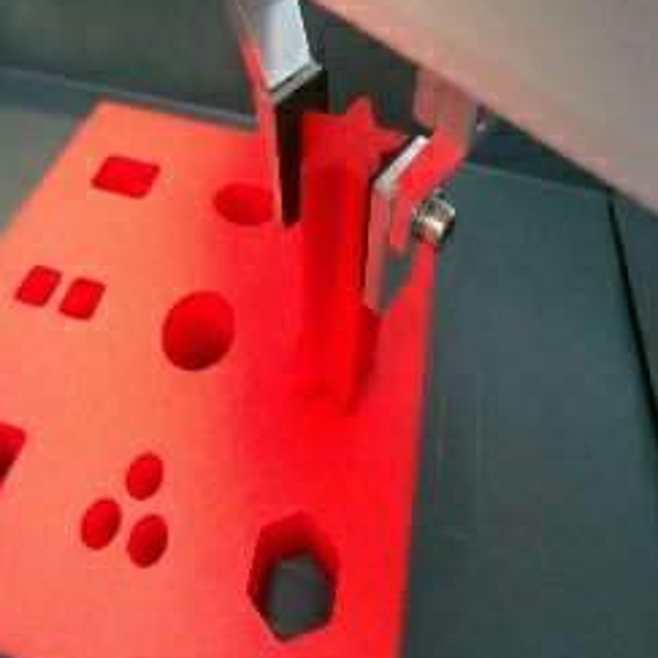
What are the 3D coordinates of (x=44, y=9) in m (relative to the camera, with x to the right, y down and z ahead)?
(-0.238, -0.201, 0.345)

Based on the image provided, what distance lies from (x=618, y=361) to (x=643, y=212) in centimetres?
9.0

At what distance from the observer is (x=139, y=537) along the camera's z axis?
16.4 centimetres

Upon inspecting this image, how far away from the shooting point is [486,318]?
0.923ft

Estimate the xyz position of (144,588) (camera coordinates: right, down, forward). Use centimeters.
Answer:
(-6.8, 7.2, 15.3)

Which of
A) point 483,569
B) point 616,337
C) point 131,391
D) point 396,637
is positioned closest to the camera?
point 396,637

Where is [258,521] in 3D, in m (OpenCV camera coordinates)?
(-0.028, 0.057, 0.166)

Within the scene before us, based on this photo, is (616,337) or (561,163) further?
(561,163)

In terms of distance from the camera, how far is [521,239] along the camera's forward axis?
1.031 ft

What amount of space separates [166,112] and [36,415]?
0.252 meters

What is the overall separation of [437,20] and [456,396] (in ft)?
0.670

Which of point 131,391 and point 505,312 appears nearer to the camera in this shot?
point 131,391

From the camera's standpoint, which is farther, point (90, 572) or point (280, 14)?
point (90, 572)

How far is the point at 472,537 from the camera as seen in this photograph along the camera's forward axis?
21.9cm

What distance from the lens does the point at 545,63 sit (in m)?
0.064

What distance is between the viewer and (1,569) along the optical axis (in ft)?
0.499

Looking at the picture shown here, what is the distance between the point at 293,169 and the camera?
13.8cm

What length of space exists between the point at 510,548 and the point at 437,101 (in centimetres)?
18.5

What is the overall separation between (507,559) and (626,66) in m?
0.200

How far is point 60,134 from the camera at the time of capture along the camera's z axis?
343mm

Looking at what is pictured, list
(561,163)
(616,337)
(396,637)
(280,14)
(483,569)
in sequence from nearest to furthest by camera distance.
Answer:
(280,14)
(396,637)
(483,569)
(616,337)
(561,163)

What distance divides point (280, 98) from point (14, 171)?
1.005ft

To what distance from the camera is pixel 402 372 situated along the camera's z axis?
201mm
